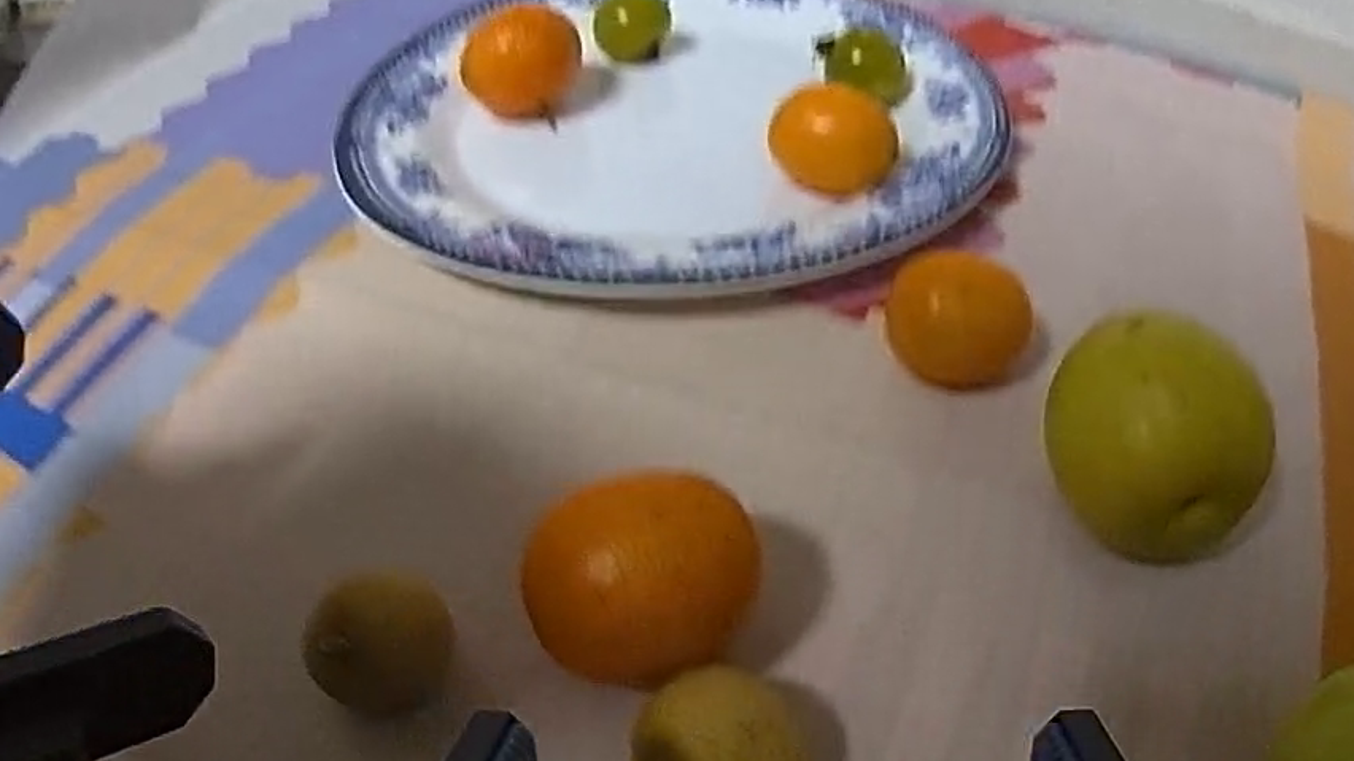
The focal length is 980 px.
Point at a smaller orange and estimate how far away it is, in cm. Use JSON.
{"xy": [959, 320], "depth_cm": 21.4}
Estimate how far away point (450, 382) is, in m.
0.23
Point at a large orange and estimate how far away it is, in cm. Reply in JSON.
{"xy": [641, 571], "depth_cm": 15.2}
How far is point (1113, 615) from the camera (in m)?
0.19
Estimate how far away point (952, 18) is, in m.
0.35
